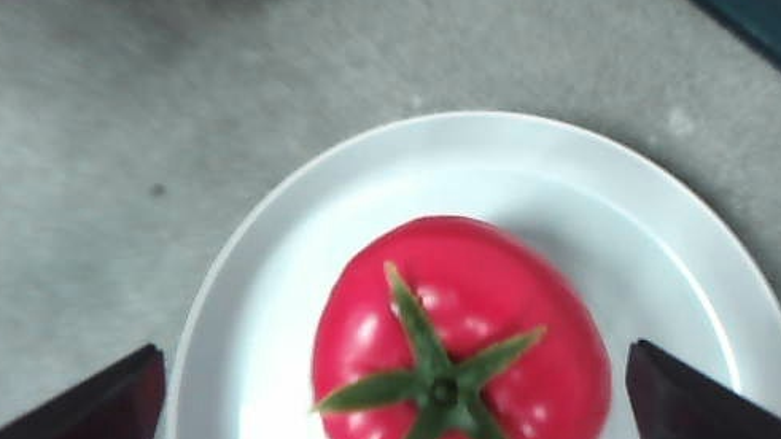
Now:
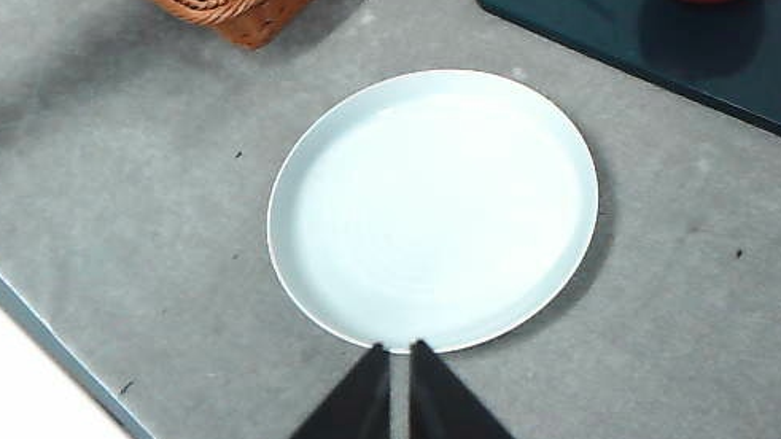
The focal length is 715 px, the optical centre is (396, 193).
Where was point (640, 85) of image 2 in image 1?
out of view
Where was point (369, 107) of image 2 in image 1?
[384, 156]
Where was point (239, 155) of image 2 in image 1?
[158, 192]
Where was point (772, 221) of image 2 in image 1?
out of view
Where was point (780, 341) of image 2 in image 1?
out of view
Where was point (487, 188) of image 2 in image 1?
hidden
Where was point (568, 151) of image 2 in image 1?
[759, 355]
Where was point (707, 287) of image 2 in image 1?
out of view
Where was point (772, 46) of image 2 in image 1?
out of view
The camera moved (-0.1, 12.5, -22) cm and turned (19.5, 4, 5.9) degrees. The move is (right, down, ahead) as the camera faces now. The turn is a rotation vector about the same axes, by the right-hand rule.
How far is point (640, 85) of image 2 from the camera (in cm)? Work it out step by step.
Same point in image 1: out of view, so can't triangulate
Depth ≈ 43.2 cm
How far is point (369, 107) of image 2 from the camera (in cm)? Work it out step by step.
Same point in image 1: (384, 156)
Lens distortion: small
Corrected for the turn = (384, 156) rotated by (-19.5, -4, -5.9) degrees = (341, 410)
Disparity in y = 410 − 107 = 303 px
Pixels from centre = 410 − 193 = 217 px
Depth = (focal length × move down − pixels from centre × move ahead) ÷ disparity = (715 × 12.5 − 217 × (-22)) ÷ 303 = (8937.5 − (-4774)) ÷ 303 = 13711.5 ÷ 303 = 45.3 cm
